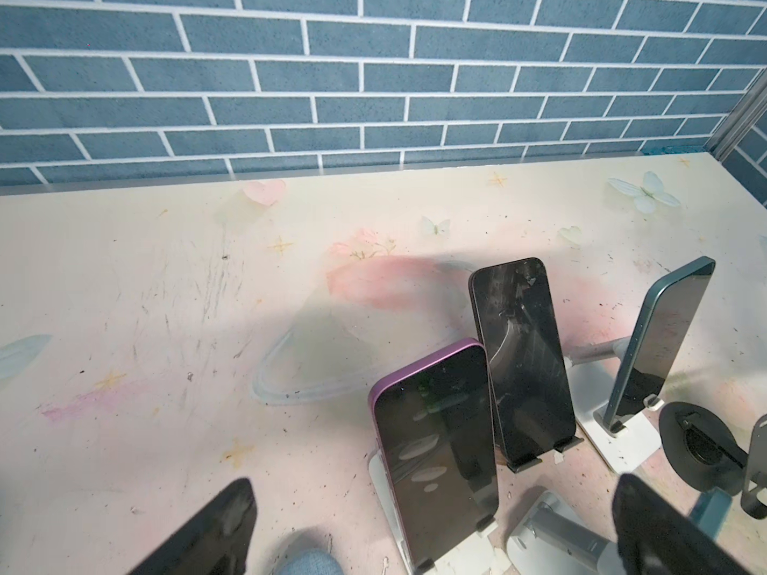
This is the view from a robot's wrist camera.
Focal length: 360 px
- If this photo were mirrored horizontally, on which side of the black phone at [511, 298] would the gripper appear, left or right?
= right
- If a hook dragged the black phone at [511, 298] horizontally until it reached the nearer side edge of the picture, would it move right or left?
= right
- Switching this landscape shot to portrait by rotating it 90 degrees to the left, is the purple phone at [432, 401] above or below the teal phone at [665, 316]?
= below
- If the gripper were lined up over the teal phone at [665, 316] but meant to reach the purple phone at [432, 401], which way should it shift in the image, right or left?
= left
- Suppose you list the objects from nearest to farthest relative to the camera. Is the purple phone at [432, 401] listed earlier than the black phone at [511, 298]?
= yes
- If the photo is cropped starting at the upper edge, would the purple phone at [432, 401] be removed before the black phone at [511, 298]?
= no
